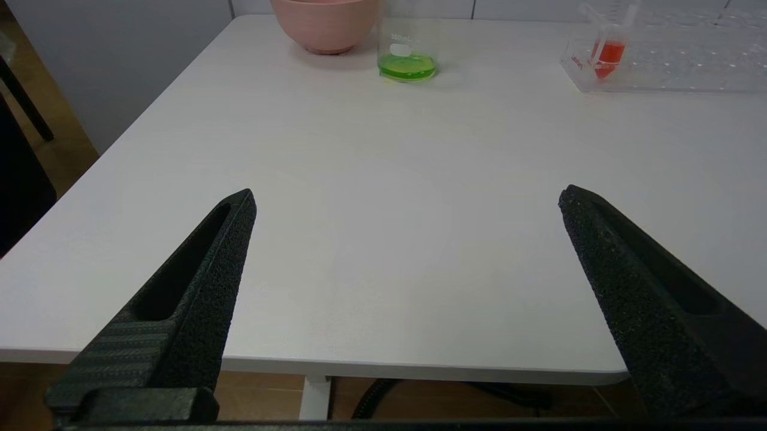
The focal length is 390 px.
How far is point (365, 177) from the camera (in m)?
0.335
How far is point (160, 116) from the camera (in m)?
0.401
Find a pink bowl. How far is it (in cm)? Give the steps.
Pixel: (328, 24)
Edge pixels: (281, 27), (371, 27)
Apparent span = 371 - 281 = 90 px
True span: about 11.4 cm
Depth = focal length * true span / apparent span = 390 * 11.4 / 90 = 49.4 cm
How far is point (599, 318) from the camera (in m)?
0.239
